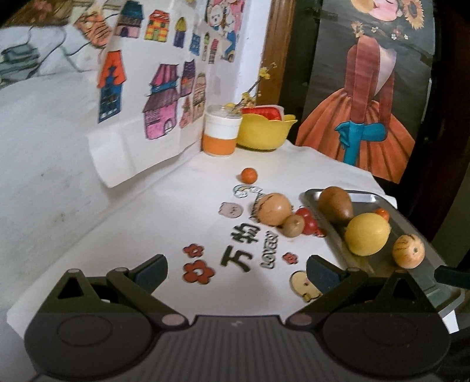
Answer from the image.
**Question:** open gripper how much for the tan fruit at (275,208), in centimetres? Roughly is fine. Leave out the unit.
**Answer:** 5

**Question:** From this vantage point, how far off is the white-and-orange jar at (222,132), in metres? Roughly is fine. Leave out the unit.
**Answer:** 0.46

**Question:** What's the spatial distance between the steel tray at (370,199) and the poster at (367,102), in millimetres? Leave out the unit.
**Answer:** 629

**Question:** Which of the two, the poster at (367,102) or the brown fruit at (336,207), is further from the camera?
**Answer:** poster

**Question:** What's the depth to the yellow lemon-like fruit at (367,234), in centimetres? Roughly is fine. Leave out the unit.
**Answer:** 24

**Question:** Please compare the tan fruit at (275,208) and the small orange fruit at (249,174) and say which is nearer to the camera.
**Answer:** tan fruit

